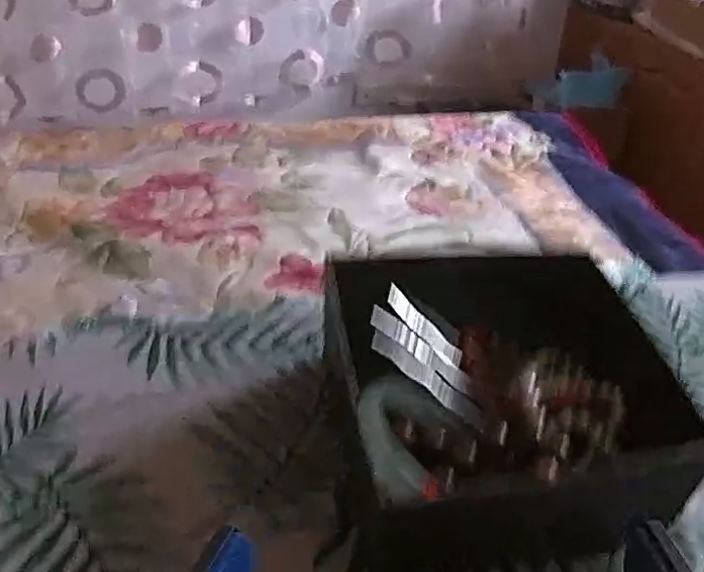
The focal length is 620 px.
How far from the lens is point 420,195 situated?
42.87 inches

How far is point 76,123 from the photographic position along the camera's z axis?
1834 millimetres

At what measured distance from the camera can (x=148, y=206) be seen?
101.3 centimetres

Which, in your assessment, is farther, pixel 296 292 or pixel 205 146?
pixel 205 146

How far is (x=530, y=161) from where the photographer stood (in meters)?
1.249

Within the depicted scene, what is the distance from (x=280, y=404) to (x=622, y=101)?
6.034 ft

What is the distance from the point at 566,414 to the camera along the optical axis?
23.6cm

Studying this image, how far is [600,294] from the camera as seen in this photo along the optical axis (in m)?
0.270

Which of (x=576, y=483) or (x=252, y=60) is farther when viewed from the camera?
(x=252, y=60)

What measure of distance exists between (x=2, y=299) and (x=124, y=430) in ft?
2.086

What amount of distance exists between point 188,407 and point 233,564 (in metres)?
0.172

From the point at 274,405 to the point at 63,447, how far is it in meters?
0.098

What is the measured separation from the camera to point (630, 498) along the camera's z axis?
0.623 ft

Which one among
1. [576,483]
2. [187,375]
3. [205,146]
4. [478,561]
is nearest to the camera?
[576,483]

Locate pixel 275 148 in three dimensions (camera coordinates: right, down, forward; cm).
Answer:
(-15.9, -28.1, 124.1)

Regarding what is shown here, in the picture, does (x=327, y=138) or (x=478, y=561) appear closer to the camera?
(x=478, y=561)

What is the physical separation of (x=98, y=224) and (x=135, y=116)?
3.498ft

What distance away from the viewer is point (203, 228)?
95.4 cm

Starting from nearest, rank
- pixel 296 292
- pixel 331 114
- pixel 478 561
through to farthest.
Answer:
pixel 478 561
pixel 296 292
pixel 331 114

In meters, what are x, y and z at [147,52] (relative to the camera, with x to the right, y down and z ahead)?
(-0.649, -0.738, 1.779)

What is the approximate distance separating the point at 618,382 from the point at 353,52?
6.237 feet

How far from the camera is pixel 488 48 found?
6.618ft

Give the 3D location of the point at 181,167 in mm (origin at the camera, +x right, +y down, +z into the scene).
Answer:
(-330, -232, 1155)
